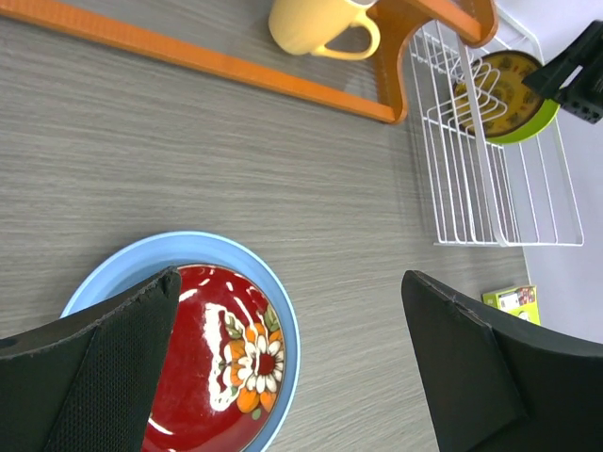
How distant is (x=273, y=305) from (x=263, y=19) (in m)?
0.32

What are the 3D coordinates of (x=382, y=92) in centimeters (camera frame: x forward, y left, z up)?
(52.9, -11.4, 19.4)

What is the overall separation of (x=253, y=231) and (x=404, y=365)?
264 mm

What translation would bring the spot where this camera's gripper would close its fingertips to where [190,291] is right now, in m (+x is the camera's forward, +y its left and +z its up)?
(0.150, 0.087, -0.033)

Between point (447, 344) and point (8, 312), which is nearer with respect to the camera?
point (447, 344)

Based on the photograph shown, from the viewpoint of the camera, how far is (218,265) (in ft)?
1.04

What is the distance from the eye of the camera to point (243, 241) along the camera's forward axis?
1.182ft

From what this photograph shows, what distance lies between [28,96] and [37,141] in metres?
0.04

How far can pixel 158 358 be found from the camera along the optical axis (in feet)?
0.41

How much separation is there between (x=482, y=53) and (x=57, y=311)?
80.8 cm

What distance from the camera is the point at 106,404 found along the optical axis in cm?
8.9

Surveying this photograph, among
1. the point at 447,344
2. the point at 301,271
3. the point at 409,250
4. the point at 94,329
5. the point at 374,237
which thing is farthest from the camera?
the point at 409,250

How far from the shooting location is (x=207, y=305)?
30.8 centimetres

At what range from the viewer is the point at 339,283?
1.395 ft

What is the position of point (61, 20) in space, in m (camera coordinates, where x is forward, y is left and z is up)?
(0.278, 0.183, 0.158)

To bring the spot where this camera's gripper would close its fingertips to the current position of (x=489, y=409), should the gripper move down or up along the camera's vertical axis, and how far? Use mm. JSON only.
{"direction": "down", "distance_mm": 23}

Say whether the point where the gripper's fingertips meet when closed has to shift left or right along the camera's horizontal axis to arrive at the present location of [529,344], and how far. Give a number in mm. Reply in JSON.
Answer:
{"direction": "right", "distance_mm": 47}

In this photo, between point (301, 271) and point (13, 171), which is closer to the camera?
point (13, 171)

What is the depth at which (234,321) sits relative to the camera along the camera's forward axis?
320mm

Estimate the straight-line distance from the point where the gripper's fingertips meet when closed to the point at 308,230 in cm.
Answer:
26.3

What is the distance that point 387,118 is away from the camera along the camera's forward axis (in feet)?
1.66

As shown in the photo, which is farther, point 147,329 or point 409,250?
point 409,250

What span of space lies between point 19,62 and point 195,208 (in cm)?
16.8

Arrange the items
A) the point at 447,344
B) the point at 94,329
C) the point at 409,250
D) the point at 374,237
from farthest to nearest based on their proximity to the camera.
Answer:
the point at 409,250
the point at 374,237
the point at 447,344
the point at 94,329

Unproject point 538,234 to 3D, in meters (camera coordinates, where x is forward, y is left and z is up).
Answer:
(0.798, -0.514, -0.015)

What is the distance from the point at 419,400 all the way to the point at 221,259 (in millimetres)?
328

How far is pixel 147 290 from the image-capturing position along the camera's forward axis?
0.11 metres
